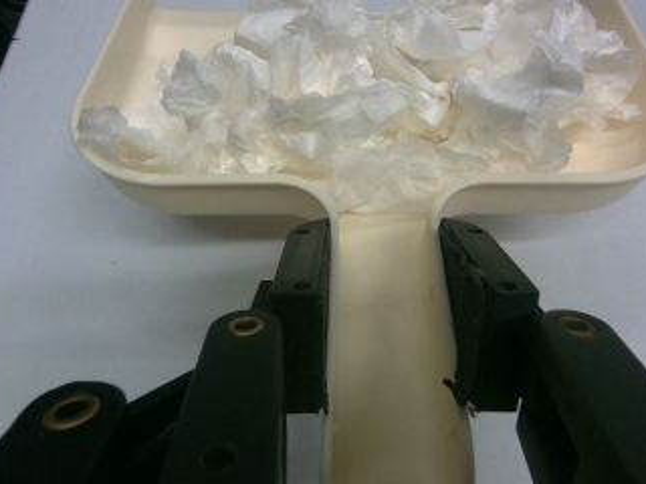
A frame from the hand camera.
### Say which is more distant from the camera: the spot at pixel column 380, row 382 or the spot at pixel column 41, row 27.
spot at pixel column 41, row 27

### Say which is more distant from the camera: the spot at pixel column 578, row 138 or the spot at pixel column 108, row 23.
spot at pixel column 108, row 23

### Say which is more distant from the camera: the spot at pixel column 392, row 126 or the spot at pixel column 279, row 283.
spot at pixel column 392, row 126

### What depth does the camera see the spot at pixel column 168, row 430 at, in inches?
2.6

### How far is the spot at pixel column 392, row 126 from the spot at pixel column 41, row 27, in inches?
8.9

